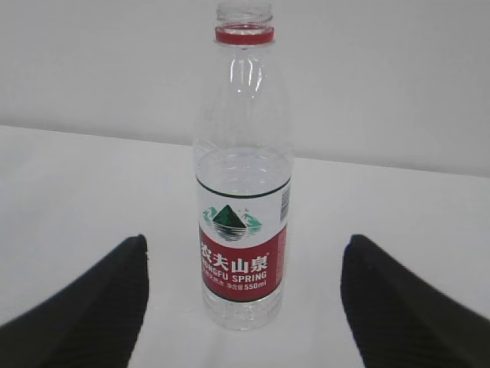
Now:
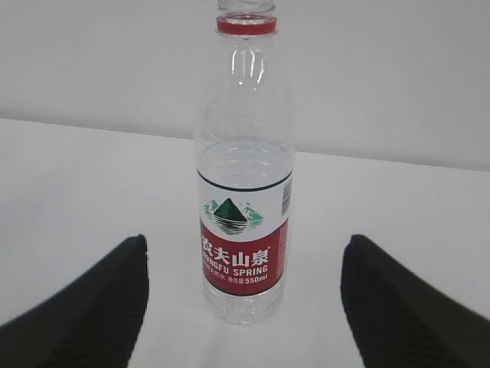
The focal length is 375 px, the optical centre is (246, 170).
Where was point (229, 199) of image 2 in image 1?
[228, 206]
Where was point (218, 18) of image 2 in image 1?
[217, 28]
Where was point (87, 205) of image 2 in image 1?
[86, 212]
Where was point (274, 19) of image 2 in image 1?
[271, 29]
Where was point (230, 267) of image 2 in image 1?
[229, 273]
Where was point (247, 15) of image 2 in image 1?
[245, 25]
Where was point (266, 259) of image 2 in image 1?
[264, 265]
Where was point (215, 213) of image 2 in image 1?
[214, 220]
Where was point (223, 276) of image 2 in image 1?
[222, 282]
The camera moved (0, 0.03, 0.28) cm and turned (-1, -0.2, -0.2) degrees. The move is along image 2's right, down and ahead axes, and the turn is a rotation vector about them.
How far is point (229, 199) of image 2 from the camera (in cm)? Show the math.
Match in image 1: (228, 206)
Lens distortion: small
Without the rotation = (228, 206) rotated by (1, 0.2, 0.2) degrees = (229, 199)
Shift in x = 229 - 229 = 0 px, too small to triangulate
Depth: about 22.1 cm
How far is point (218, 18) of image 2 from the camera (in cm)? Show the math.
Match in image 1: (217, 28)
Lens distortion: small
Without the rotation = (217, 28) rotated by (1, 0.2, 0.2) degrees = (219, 20)
Shift in y = 20 - 18 = 2 px, too small to triangulate
Depth: about 19.2 cm
